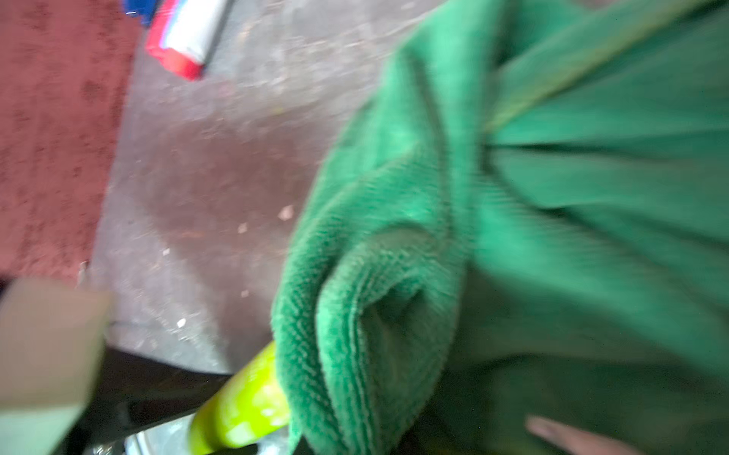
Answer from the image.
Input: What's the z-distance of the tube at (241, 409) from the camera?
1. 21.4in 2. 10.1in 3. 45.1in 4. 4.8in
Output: 4
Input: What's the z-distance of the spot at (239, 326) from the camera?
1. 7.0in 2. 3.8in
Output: 1
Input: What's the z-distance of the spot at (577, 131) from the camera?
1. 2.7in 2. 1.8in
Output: 1
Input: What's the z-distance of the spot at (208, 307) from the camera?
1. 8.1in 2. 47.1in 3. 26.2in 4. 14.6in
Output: 1
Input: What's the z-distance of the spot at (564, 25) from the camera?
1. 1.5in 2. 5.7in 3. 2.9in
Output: 3
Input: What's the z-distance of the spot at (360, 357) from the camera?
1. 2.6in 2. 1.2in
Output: 1
